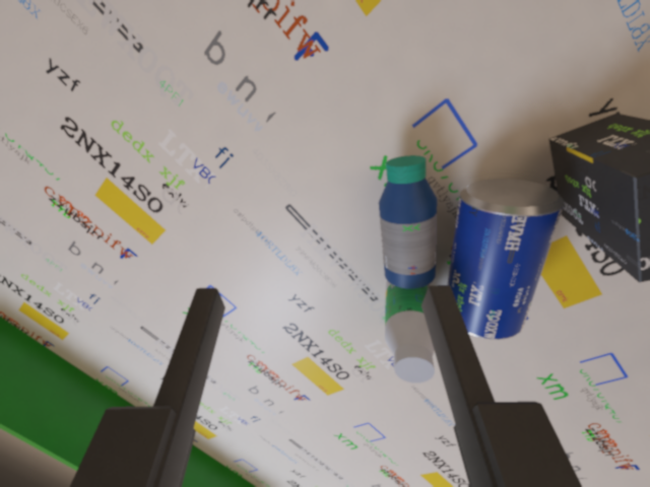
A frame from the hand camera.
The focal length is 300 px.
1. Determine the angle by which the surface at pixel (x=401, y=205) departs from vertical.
61 degrees
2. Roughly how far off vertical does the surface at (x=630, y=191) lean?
2 degrees
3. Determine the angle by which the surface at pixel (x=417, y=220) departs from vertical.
73 degrees
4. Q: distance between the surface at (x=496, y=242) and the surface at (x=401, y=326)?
10 centimeters
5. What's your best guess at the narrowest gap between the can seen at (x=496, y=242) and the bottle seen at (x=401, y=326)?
1 centimeter
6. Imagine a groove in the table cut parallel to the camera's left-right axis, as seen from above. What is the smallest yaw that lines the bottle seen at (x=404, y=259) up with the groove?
80 degrees
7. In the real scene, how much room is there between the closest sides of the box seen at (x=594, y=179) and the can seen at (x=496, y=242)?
1 centimeter
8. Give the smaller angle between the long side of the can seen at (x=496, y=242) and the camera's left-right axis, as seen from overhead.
85 degrees
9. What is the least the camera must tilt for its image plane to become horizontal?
32 degrees
